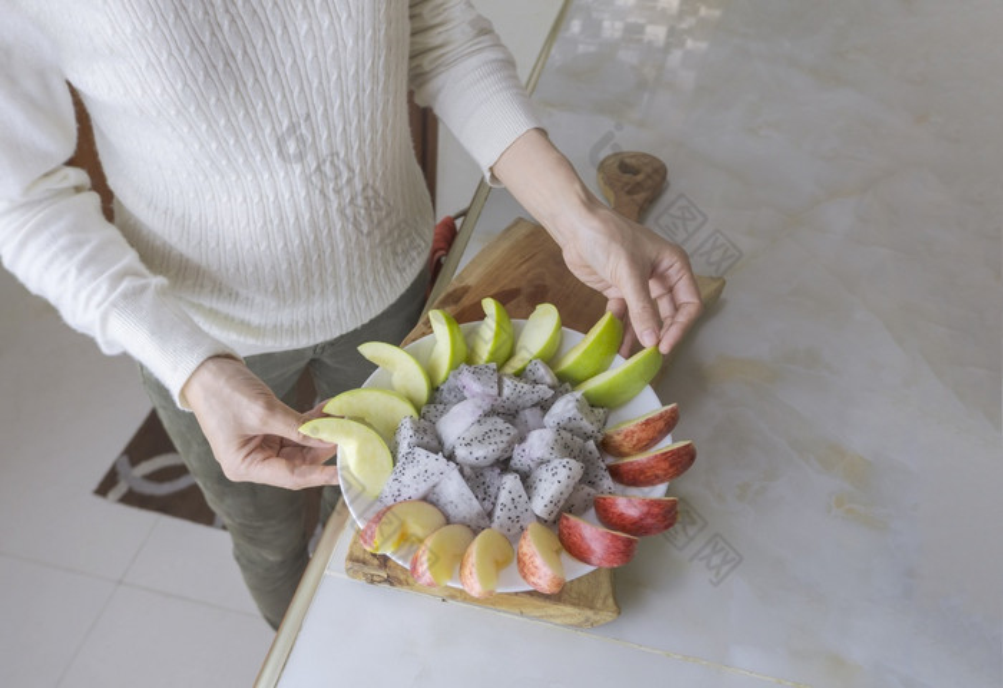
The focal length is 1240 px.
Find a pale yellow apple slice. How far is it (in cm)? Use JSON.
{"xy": [356, 452], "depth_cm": 92.4}
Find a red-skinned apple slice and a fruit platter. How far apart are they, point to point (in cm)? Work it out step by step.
Red-skinned apple slice: pixel (636, 513), depth ≈ 90.8 cm
Fruit platter: pixel (507, 452), depth ≈ 94.4 cm
Gap across the image ≈ 10.3 cm
Depth gap = 94.4 − 90.8 = 3.6 cm
Straight-line distance = √(gap across the image² + depth gap²) = √(10.3² + 3.6²) = 10.9 cm
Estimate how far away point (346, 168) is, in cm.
107.2
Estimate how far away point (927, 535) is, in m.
1.036
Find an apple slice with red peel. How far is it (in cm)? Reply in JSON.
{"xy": [654, 465], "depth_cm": 93.3}
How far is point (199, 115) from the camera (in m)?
0.965
